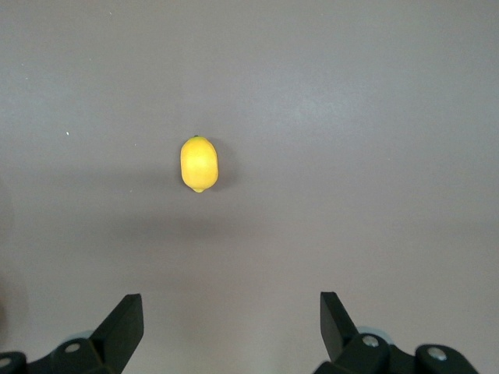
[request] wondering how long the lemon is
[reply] 0.091 m
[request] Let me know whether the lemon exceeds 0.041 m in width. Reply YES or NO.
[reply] YES
